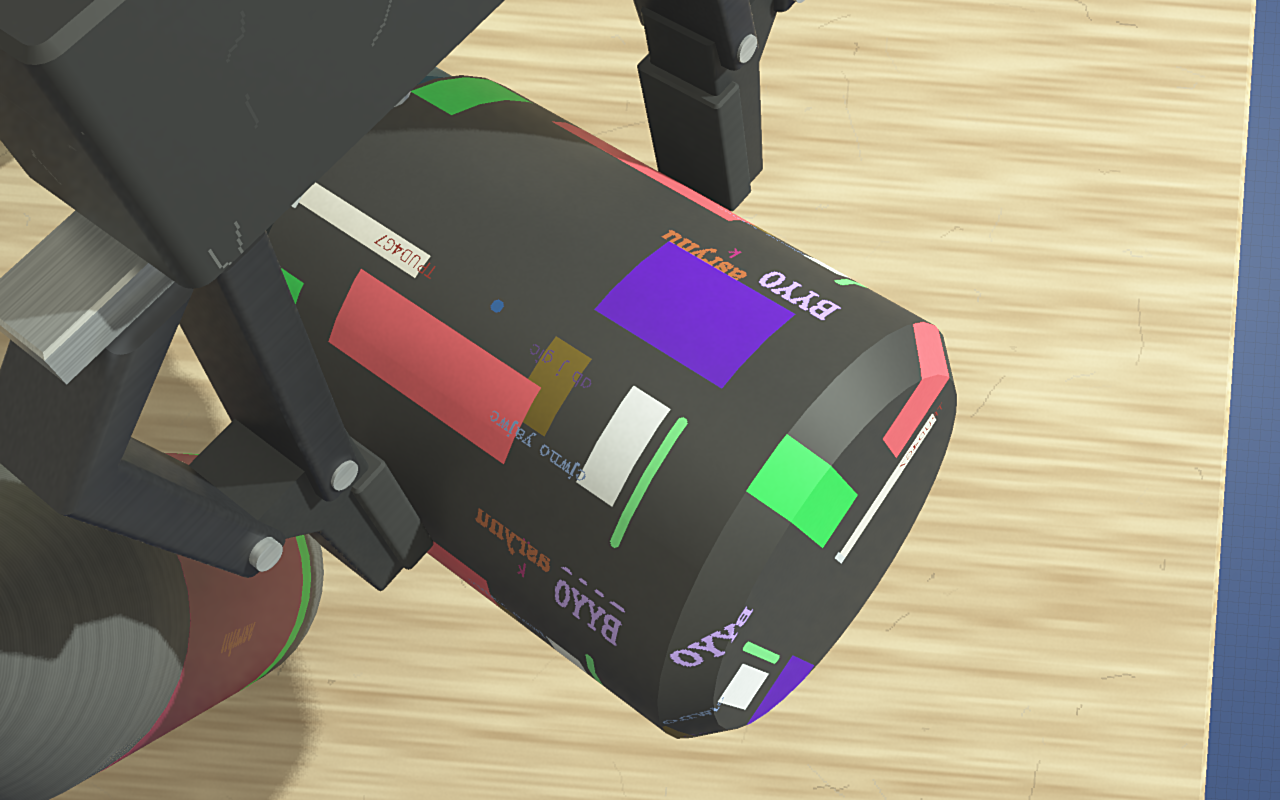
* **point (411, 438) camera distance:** 9.2 inches
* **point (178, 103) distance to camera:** 5.6 inches
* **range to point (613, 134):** 14.9 inches
